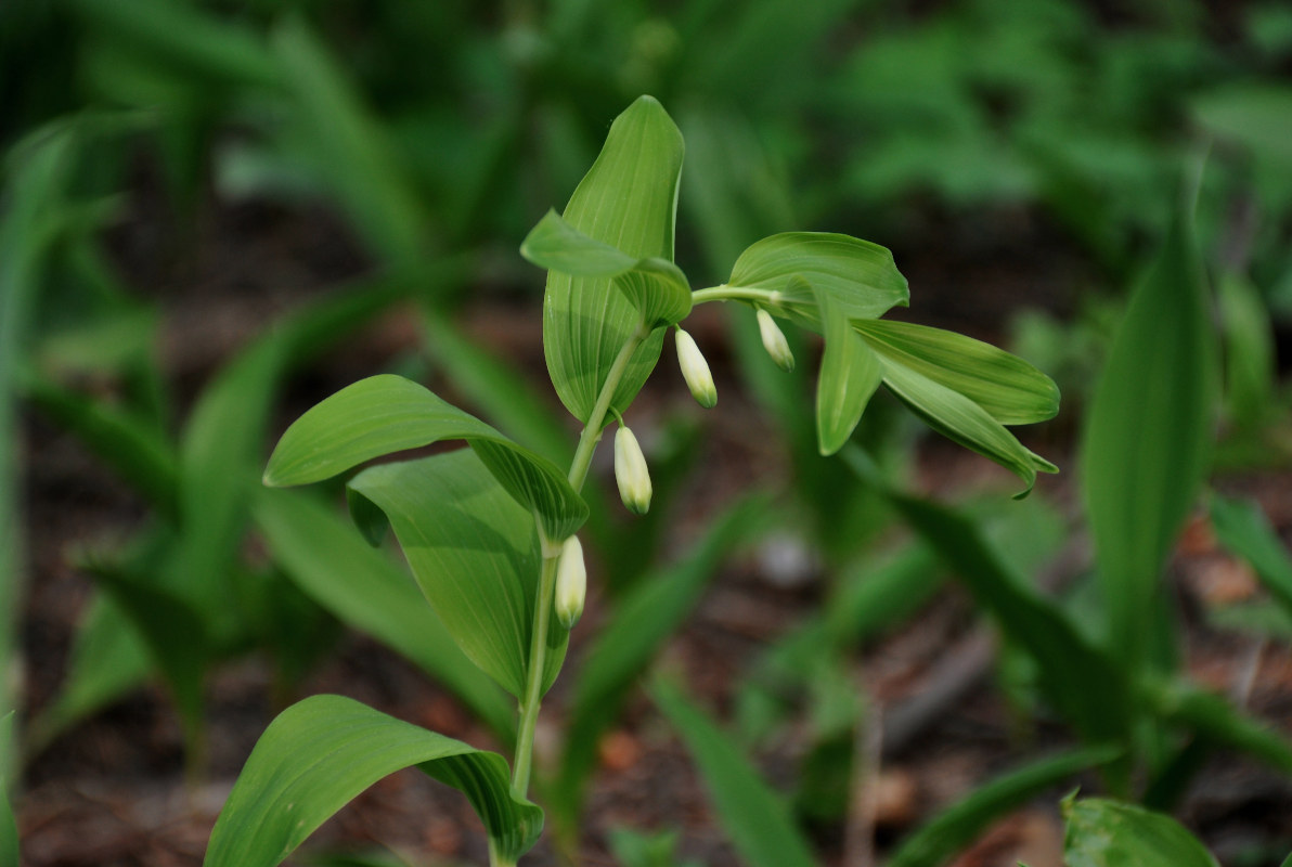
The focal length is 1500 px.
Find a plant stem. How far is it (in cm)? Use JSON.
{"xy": [551, 567], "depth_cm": 29.6}
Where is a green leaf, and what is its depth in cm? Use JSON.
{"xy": [1148, 437], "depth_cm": 42.3}
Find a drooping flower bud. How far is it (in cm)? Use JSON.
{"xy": [570, 583], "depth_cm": 27.3}
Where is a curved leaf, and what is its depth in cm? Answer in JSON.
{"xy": [628, 229], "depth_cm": 28.6}
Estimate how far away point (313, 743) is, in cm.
27.0
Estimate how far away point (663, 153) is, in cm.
28.4
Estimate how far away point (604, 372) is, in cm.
28.8
